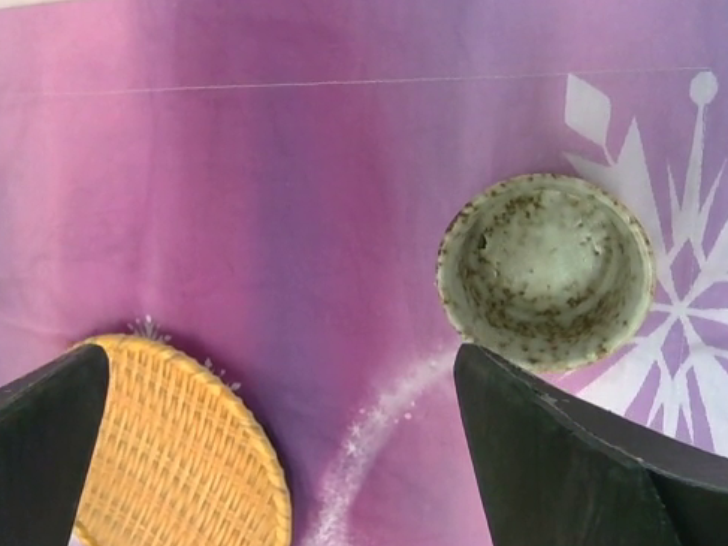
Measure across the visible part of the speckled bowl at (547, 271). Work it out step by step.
True size ~ 7.2 cm
Edges: (450, 224), (645, 319)
Size in pixels = sqrt((645 - 450)**2 + (319 - 224)**2) = 217 px
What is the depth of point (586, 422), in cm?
9.3
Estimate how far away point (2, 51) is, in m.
0.324
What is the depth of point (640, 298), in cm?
19.4
